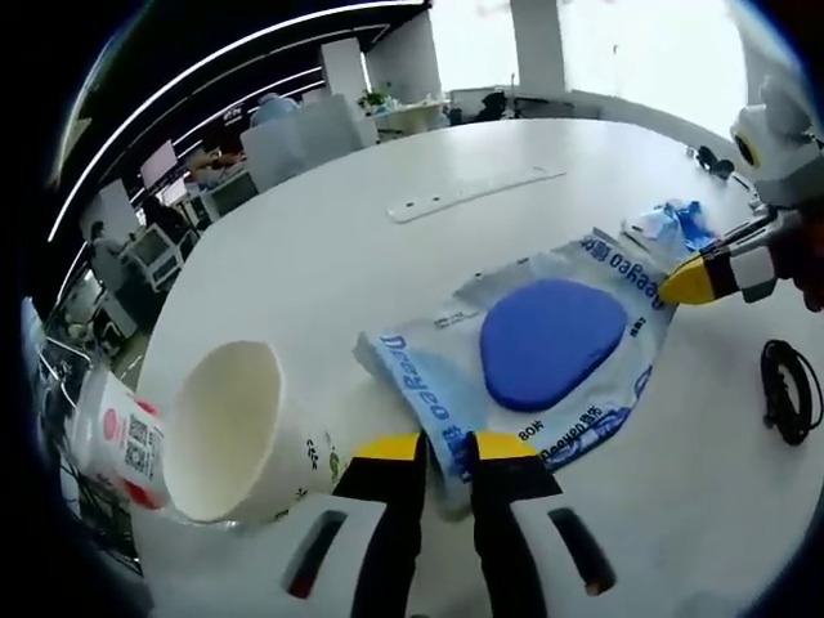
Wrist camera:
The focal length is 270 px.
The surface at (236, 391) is 67 millimeters above the work surface.
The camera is 140 millimeters above the work surface.
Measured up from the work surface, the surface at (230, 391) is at 68 millimeters.
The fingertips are 16 millimeters off the work surface.
